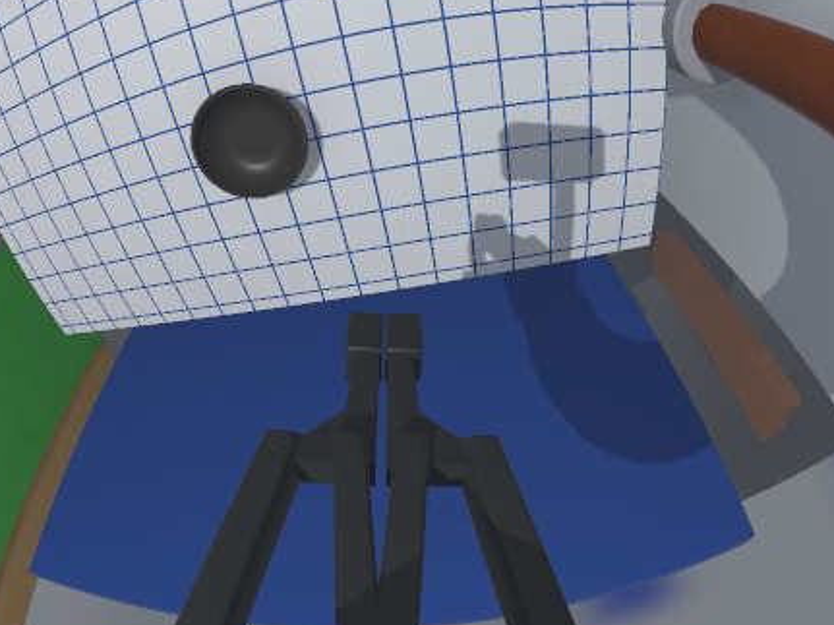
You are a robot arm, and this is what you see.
### Guess how far the bowl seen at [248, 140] is from the lens. Answer in a sentence.
Seen from the camera, the bowl lies at a depth of 34.5 centimetres.

### The bowl, relative to the gripper: left side or right side? Answer in a sentence.
To center on the bowl, the arm must translate left.

### how far r the fingers from point [285, 80]
Answer in a sentence.
The gap between the jaw tips and point [285, 80] is about 25.9 centimetres.

### Which way is point [552, 190] from the fingertips, left or right, and how far? Answer in a sentence.
Relative to the jaws, the side-to-side position of point [552, 190] is 14.0 centimetres right.

### Point [552, 190] — how far ahead of the fingertips along the approach axis? Answer in a sentence.
Only counting the approach direction, point [552, 190] is forward of the fingertip plane by 25.2 centimetres.

